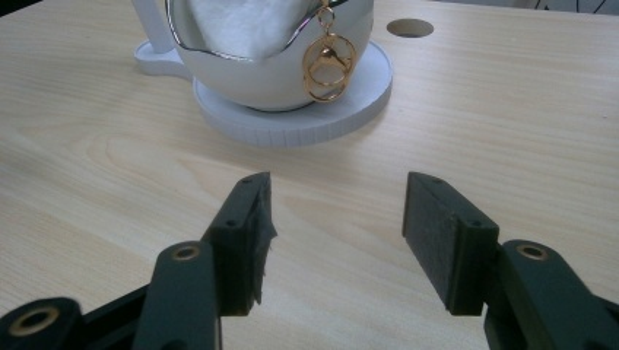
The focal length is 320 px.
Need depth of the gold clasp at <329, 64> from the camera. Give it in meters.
Somewhere near 0.181 meters.

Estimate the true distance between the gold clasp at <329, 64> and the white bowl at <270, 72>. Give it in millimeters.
About 33 millimeters apart.

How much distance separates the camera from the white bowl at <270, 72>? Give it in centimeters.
17.9 centimeters.

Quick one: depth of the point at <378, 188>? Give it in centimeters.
It's 19.9 centimeters away.

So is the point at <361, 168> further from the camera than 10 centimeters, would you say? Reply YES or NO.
YES

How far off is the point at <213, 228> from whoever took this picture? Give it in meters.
It's roughly 0.071 meters from the lens.

